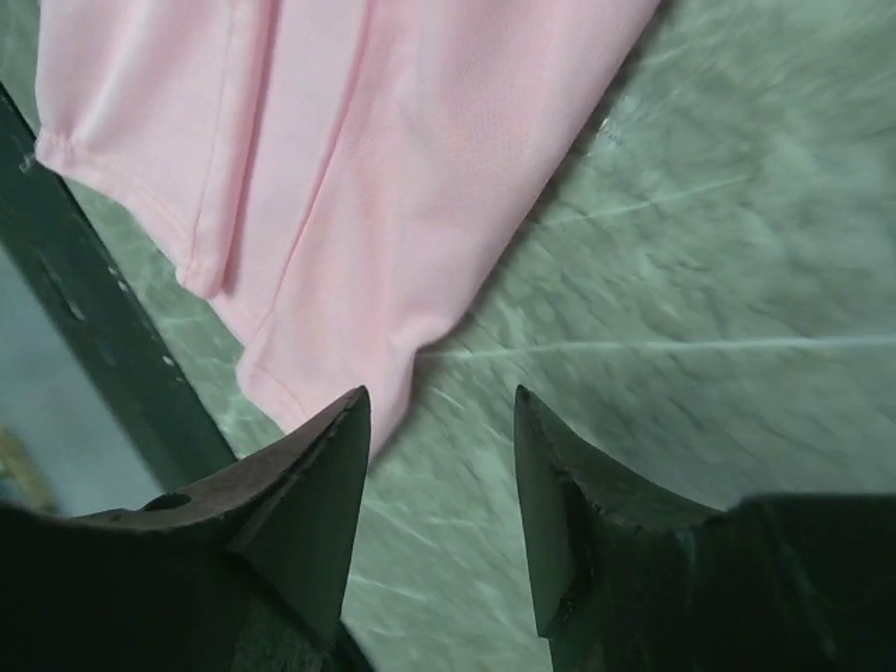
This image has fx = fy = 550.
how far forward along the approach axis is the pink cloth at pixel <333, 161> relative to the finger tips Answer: 0.094 metres
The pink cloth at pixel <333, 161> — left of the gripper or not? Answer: yes
